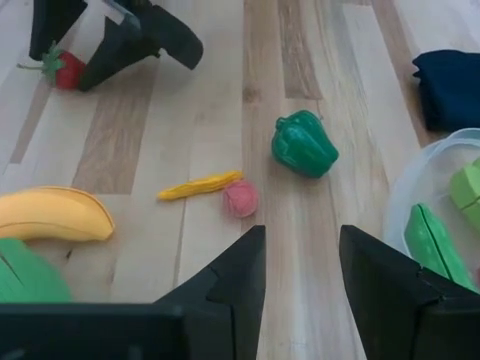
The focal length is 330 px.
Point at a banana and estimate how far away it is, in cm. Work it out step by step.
Location: (48, 211)
Endpoints: (30, 189), (35, 237)
Size in the image = √((35 − 30)² + (237 − 189)²) = 48 px
Physical size ≈ 3.2 cm
Distance from the camera = focal length × physical size ÷ size in the image = 330 × 3.2 ÷ 48 = 22.0 cm
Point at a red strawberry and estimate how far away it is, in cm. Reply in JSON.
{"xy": [62, 68], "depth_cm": 28.7}
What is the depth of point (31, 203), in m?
0.210
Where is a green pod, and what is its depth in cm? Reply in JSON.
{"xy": [428, 240], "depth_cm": 23.2}
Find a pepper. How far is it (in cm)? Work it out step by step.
Location: (304, 150)
Endpoints: (285, 118), (319, 177)
Size in the image = √((319 − 285)² + (177 − 118)²) = 68 px
Physical size ≈ 5.6 cm
Distance from the camera = focal length × physical size ÷ size in the image = 330 × 5.6 ÷ 68 = 27.2 cm
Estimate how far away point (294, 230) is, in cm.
25.9
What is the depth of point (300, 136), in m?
0.256
